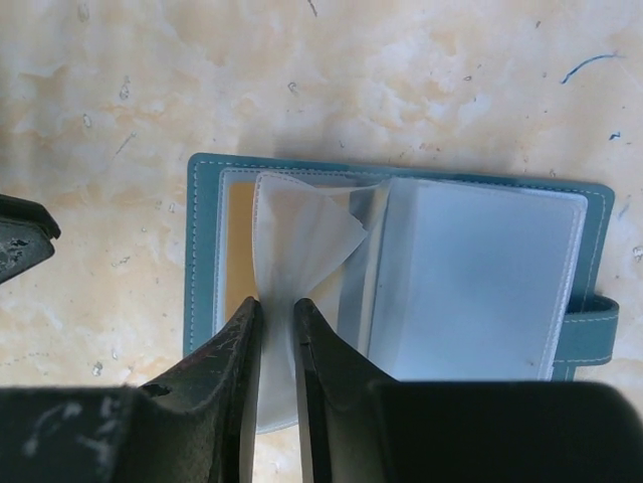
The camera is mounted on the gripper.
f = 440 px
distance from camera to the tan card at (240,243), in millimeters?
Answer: 173 millimeters
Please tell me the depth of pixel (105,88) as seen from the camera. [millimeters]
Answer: 194 millimeters
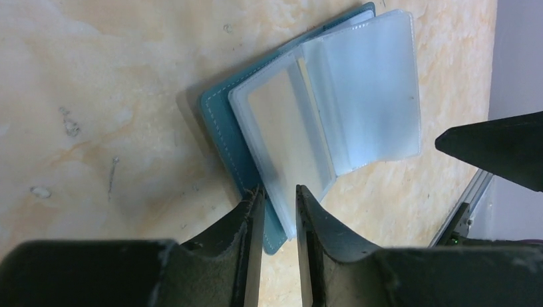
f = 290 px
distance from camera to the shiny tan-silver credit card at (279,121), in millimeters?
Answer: 156 millimeters
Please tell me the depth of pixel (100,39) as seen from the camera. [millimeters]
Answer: 105 millimeters
